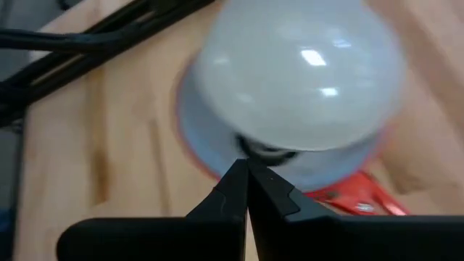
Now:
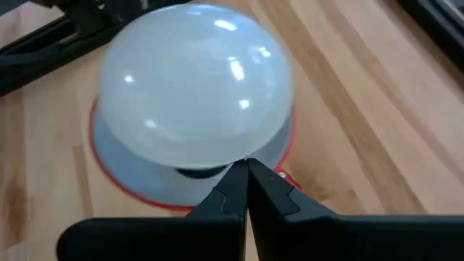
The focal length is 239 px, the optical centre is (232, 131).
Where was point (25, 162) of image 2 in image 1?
[107, 133]
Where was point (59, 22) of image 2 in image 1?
[138, 2]
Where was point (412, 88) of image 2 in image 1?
out of view
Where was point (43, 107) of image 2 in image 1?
[121, 83]
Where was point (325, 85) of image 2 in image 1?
[426, 64]
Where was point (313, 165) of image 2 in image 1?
[406, 153]
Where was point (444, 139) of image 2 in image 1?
out of view
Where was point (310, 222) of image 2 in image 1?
on the gripper
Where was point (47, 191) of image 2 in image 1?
[126, 160]
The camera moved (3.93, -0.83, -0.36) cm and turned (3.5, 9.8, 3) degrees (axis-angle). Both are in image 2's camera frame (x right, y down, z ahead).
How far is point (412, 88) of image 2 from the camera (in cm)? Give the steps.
Same point in image 1: out of view, so can't triangulate
Estimated depth: about 24.3 cm
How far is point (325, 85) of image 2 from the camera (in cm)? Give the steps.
Same point in image 1: (426, 64)
Lens distortion: small
Corrected for the turn = (426, 64) rotated by (-3.5, -9.8, -3) degrees = (361, 78)
Parallax in x = 361 - 325 = 36 px
Pixels from centre = 361 - 232 = 129 px
Depth = (focal length * move right - pixels from centre * move ahead) / parallax = (239 * 3.93 - 129 * (-0.36)) / 36 = (939.27 - (-46.44)) / 36 = 985.71 / 36 = 27.4 cm
